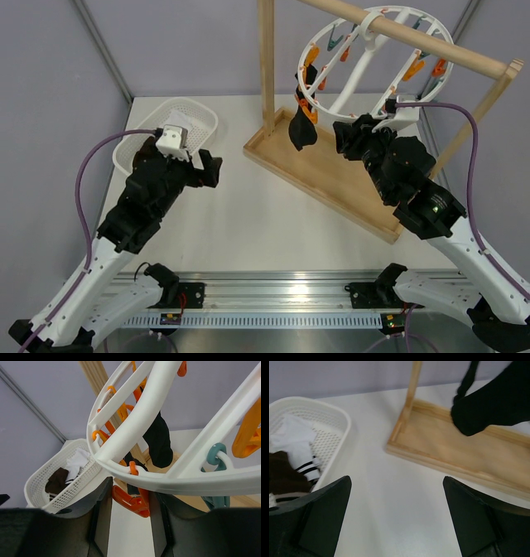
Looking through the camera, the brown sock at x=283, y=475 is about 15.1 inches away.
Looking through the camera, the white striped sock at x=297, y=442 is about 18.0 inches away.
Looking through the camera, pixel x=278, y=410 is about 18.0 inches away.
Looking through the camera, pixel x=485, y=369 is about 29.8 inches away.
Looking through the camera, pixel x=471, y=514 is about 3.7 inches away.
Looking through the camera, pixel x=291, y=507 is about 3.0 inches away.
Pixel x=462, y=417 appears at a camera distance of 14.2 inches.
